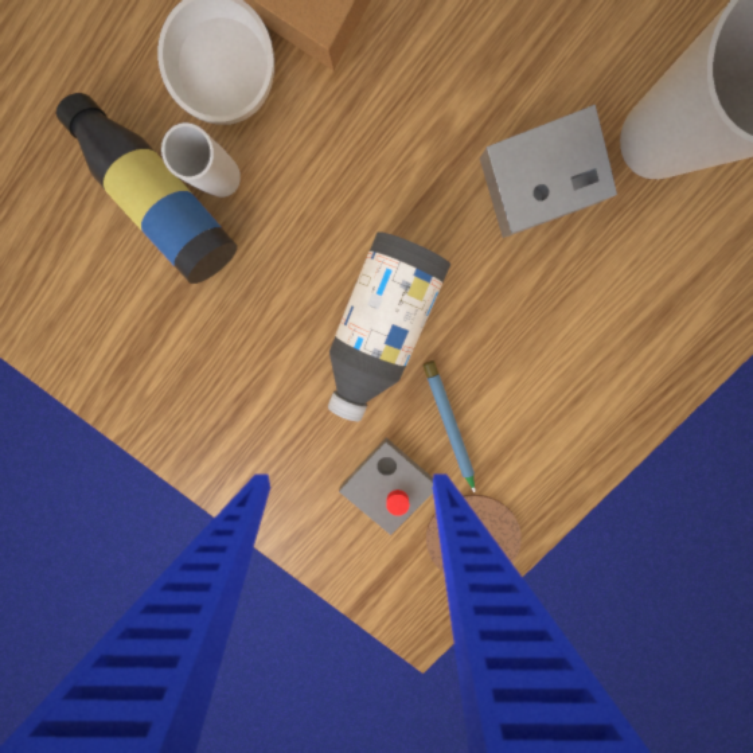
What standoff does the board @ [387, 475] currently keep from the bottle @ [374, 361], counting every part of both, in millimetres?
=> 36 millimetres
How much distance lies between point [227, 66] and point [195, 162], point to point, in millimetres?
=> 78 millimetres
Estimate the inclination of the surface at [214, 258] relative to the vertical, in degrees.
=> 0°
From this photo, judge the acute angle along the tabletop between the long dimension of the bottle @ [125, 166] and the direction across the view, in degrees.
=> 49°
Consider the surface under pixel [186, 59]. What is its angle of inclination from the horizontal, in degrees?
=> 2°
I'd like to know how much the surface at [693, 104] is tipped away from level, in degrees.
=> 83°
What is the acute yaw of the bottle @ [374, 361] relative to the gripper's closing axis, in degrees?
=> 67°
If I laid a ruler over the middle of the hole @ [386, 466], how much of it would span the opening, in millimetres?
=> 18 millimetres
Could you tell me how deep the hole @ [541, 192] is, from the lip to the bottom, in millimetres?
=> 14 millimetres
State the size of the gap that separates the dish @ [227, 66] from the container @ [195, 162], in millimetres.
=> 17 millimetres
